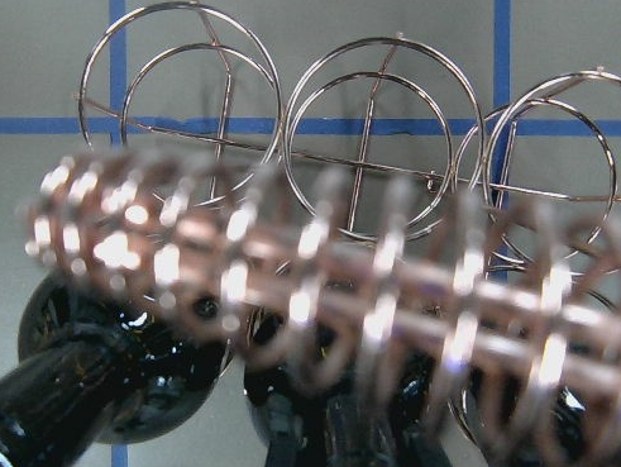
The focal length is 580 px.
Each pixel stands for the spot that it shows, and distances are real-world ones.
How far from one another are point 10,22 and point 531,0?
0.318m

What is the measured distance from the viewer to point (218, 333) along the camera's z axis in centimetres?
19.7

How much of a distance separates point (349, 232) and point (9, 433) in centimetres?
26.5

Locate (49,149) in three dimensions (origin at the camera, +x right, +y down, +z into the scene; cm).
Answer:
(-16.0, -5.1, 36.2)

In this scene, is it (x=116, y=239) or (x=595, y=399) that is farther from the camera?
(x=595, y=399)

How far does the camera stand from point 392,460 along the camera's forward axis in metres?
0.132

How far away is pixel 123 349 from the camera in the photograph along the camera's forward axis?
17.1cm

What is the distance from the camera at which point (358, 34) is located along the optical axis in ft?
1.183

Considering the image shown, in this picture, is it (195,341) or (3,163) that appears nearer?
(195,341)

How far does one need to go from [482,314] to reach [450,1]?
0.975 ft

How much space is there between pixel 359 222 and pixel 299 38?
11.8 cm

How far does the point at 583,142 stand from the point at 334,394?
269mm

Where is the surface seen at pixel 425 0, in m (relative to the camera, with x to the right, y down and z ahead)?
(0.070, -0.142, 0.360)

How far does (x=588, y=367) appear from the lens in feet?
0.361

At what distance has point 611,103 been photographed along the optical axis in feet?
1.181

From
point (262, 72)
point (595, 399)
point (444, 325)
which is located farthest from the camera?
point (262, 72)

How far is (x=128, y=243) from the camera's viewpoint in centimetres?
14.0

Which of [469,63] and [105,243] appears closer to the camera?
[105,243]

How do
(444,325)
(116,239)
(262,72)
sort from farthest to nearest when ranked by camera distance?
(262,72), (116,239), (444,325)

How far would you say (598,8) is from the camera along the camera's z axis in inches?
14.14

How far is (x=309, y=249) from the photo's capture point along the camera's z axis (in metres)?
0.120

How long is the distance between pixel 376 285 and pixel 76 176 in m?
0.081

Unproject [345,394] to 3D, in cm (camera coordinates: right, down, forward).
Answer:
(1.0, 4.7, 16.9)
